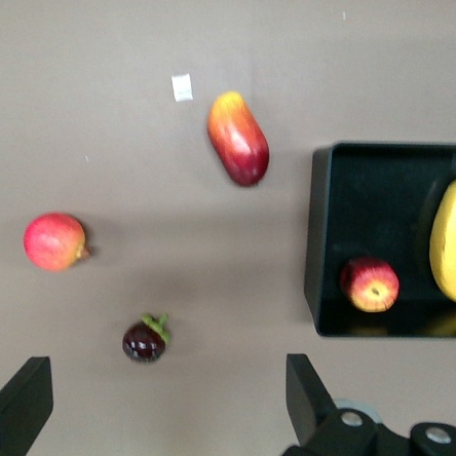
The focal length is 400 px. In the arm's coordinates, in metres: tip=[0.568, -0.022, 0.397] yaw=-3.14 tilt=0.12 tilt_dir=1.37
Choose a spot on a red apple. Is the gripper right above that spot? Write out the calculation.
Red apple: pixel (368, 278)
Going straight down, the gripper lands at: (195, 200)
Offset right in the picture ≈ 0.225 m
Offset up in the picture ≈ -0.096 m
Picture right, in the arm's axes = (cos(yaw), sin(yaw)) = (cos(-3.14), sin(-3.14)) = (-1.000, -0.002)
Picture up, in the arm's axes = (-sin(yaw), cos(yaw)) = (0.002, -1.000)
Move = offset right × picture right + offset up × picture up = 0.225 × (-1.000, -0.002) + (-0.096) × (0.002, -1.000) = (-0.225, 0.096) m
New position = tip + move = (0.568, -0.022) + (-0.225, 0.096) = (0.343, 0.074) m
Distance to move = √((-0.225)² + 0.096²) = 0.245 m
Lined up (within 0.02 m)? 0.245 ≥ 0.02, so no
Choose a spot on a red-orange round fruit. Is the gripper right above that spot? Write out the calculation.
Red-orange round fruit: pixel (239, 143)
Going straight down, the gripper lands at: (195, 200)
Offset right in the picture ≈ 0.057 m
Offset up in the picture ≈ 0.080 m
Picture right, in the arm's axes = (cos(yaw), sin(yaw)) = (cos(-3.14), sin(-3.14)) = (-1.000, -0.002)
Picture up, in the arm's axes = (-sin(yaw), cos(yaw)) = (0.002, -1.000)
Move = offset right × picture right + offset up × picture up = 0.057 × (-1.000, -0.002) + 0.080 × (0.002, -1.000) = (-0.057, -0.080) m
New position = tip + move = (0.568, -0.022) + (-0.057, -0.080) = (0.511, -0.102) m
Distance to move = √((-0.057)² + (-0.080)²) = 0.098 m
Lined up (within 0.02 m)? 0.098 ≥ 0.02, so no
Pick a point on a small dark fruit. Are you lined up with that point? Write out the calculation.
Small dark fruit: pixel (146, 338)
Going straight down, the gripper lands at: (195, 200)
Offset right in the picture ≈ -0.070 m
Offset up in the picture ≈ -0.183 m
Picture right, in the arm's axes = (cos(yaw), sin(yaw)) = (cos(-3.14), sin(-3.14)) = (-1.000, -0.002)
Picture up, in the arm's axes = (-sin(yaw), cos(yaw)) = (0.002, -1.000)
Move = offset right × picture right + offset up × picture up = -0.070 × (-1.000, -0.002) + (-0.183) × (0.002, -1.000) = (0.070, 0.183) m
New position = tip + move = (0.568, -0.022) + (0.070, 0.183) = (0.638, 0.161) m
Distance to move = √(0.070² + 0.183²) = 0.196 m
Lined up (within 0.02 m)? 0.196 ≥ 0.02, so no
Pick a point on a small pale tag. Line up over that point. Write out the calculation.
Small pale tag: pixel (183, 91)
Going straight down, the gripper lands at: (195, 200)
Offset right in the picture ≈ -0.014 m
Offset up in the picture ≈ 0.147 m
Picture right, in the arm's axes = (cos(yaw), sin(yaw)) = (cos(-3.14), sin(-3.14)) = (-1.000, -0.002)
Picture up, in the arm's axes = (-sin(yaw), cos(yaw)) = (0.002, -1.000)
Move = offset right × picture right + offset up × picture up = -0.014 × (-1.000, -0.002) + 0.147 × (0.002, -1.000) = (0.014, -0.147) m
New position = tip + move = (0.568, -0.022) + (0.014, -0.147) = (0.582, -0.169) m
Distance to move = √(0.014² + (-0.147)²) = 0.148 m
Already lined up (within 0.02 m)? 0.148 ≥ 0.02, so no
